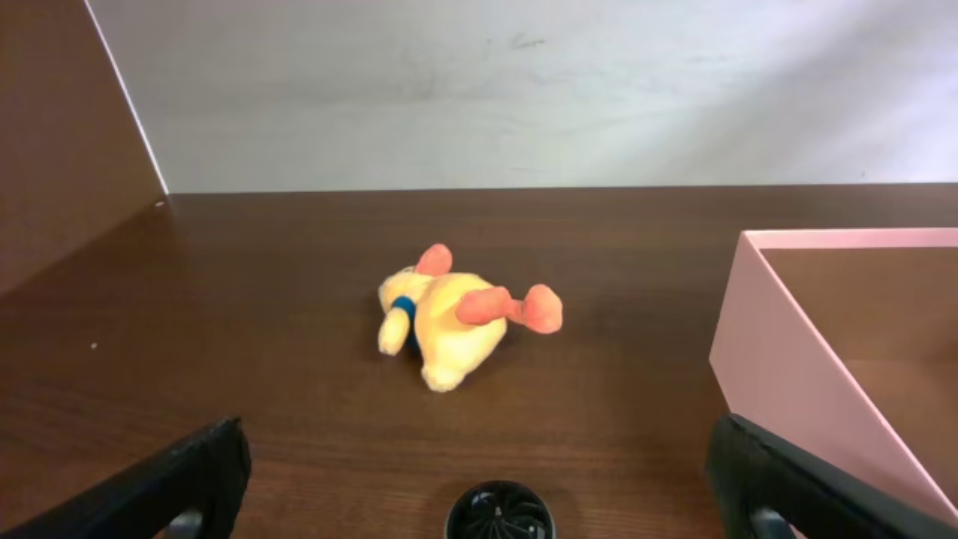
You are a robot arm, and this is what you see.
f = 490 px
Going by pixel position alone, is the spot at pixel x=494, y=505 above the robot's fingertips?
no

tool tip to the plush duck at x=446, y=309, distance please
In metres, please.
0.224 metres

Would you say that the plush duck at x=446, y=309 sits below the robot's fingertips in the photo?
no

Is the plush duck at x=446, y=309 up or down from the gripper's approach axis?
down

